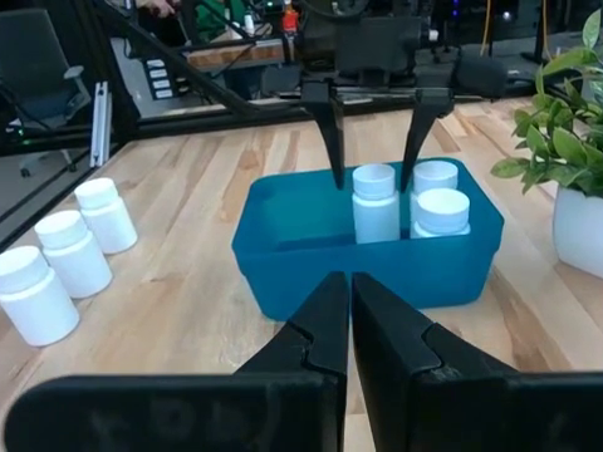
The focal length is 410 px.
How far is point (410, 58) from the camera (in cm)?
30.3
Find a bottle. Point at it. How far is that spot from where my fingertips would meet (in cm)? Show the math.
Where the fingertips would meet: pixel (357, 294), depth ≈ 10.9 cm
Bottle: pixel (73, 252), depth ≈ 34.4 cm
Forward = object depth − fingertip depth = 34.4 − 10.9 = 23.5 cm
Right of the fingertips ≈ -21.7 cm
Down from the fingertips ≈ 0.6 cm
Total distance = √(forward² + right² + down²) = √(23.5² + (-21.7)² + 0.6²) = 32.0 cm
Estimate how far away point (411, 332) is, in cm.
7.1
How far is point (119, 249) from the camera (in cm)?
42.5
